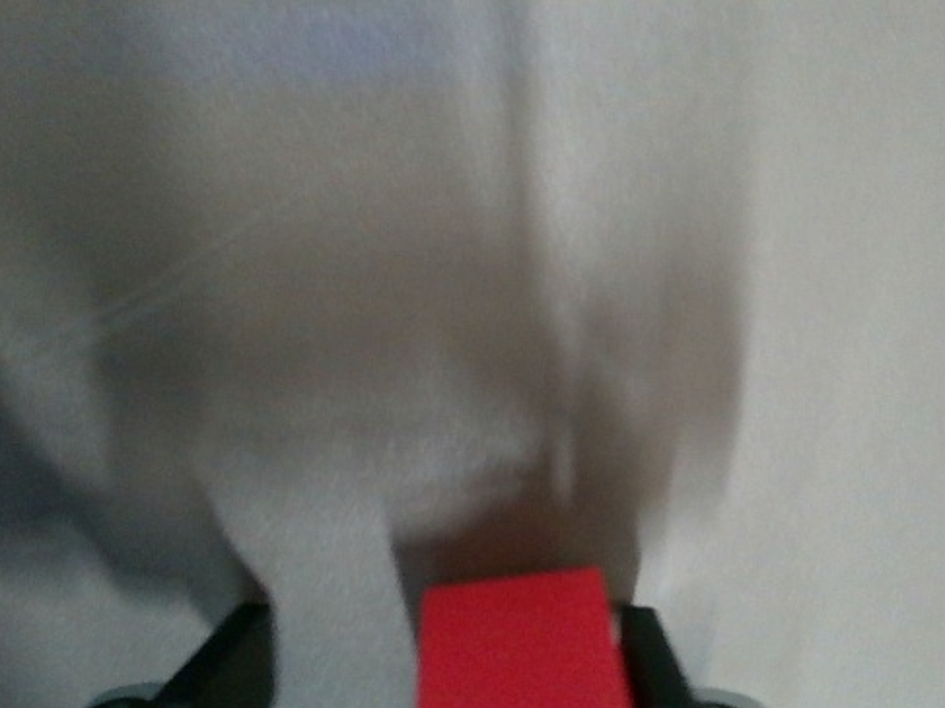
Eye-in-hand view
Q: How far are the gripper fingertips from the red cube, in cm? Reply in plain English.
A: Measured from the fingertips, the red cube is 4.6 cm away.
